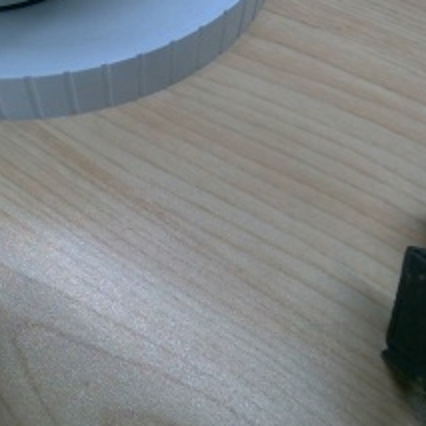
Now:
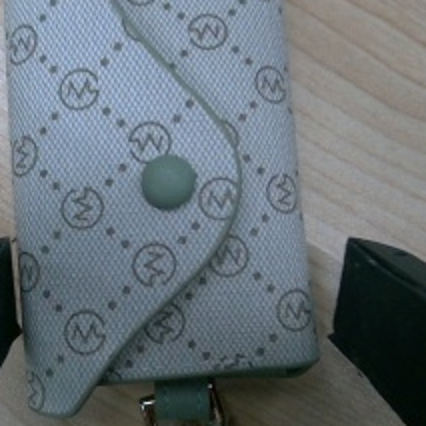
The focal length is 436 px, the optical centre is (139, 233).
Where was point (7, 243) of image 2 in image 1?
on the gripper
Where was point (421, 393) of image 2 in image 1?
on the gripper
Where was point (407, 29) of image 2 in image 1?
out of view
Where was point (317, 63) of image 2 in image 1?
out of view
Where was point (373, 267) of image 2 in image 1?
on the gripper
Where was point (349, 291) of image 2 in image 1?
on the gripper
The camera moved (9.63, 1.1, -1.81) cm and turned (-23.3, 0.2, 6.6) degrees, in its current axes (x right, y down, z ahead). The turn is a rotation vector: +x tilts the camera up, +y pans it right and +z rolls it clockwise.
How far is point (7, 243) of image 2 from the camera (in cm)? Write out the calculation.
Match in image 1: it moves with the camera, so can't triangulate
Depth by eye ≈ 8.6 cm
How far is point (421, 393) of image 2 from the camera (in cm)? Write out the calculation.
Match in image 1: it moves with the camera, so can't triangulate
Depth by eye ≈ 6.8 cm
